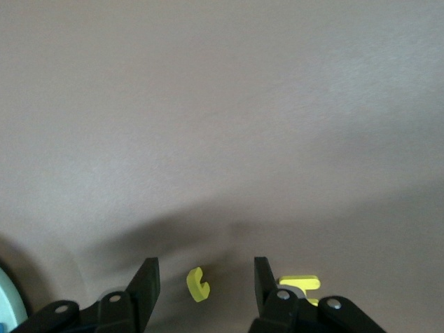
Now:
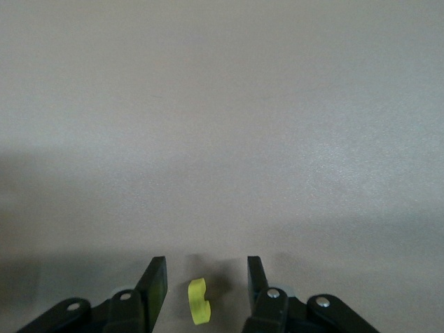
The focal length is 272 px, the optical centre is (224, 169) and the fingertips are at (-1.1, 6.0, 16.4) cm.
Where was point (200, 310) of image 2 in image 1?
[199, 291]
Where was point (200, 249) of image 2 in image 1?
[197, 240]
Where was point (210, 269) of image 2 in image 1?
[208, 254]
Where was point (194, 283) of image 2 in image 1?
[190, 273]
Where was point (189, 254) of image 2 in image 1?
[185, 245]
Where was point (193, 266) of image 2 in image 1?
[190, 253]
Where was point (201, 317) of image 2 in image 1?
[200, 296]
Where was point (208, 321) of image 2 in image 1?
[207, 297]
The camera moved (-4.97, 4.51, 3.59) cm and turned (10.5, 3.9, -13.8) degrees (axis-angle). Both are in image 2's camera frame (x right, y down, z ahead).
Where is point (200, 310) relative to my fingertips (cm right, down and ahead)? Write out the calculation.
In image 1: (199, 291)
Lens distortion: small
Corrected for the turn = (199, 291) rotated by (-10.5, -3.9, 13.8) degrees = (138, 345)
Parallax in x = 138 − 200 = -62 px
Pixels from centre = 138 − 224 = -86 px
Depth = (focal length × move right − pixels from centre × move ahead) / parallax = (272 × (-4.97) − (-86) × 3.59) / (-62) = (-1351.84 − (-308.74)) / (-62) = -1043.1 / (-62) = 16.8 cm
Right of the camera = (x − centre x) × depth / focal length = (200 − 224) × 16.8 / 272 = -1.5 cm
Down from the camera = (y − centre y) × depth / focal length = (310 − 169) × 16.8 / 272 = 8.7 cm
Offset = (right, down, depth) − fingertips = (-1.5, 8.7, 16.8) − (-1.1, 6.0, 16.4) = (-0.4, 2.7, 0.4) cm
Would closing now pinch that exact spot? no
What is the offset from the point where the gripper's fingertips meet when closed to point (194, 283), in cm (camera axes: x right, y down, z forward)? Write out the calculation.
In image 1: (190, 273)
Lens distortion: small
Corrected for the turn = (190, 273) rotated by (-10.5, -3.9, 13.8) degrees = (134, 322)
Parallax in x = 134 − 194 = -60 px
Pixels from centre = 134 − 224 = -90 px
Depth = (focal length × move right − pixels from centre × move ahead) / parallax = (272 × (-4.97) − (-90) × 3.59) / (-60) = (-1351.84 − (-323.1)) / (-60) = -1028.74 / (-60) = 17.1 cm
Right of the camera = (x − centre x) × depth / focal length = (194 − 224) × 17.1 / 272 = -1.9 cm
Down from the camera = (y − centre y) × depth / focal length = (283 − 169) × 17.1 / 272 = 7.2 cm
Offset = (right, down, depth) − fingertips = (-1.9, 7.2, 17.1) − (-1.1, 6.0, 16.4) = (-0.8, 1.2, 0.7) cm
Would closing now pinch that exact spot? maybe
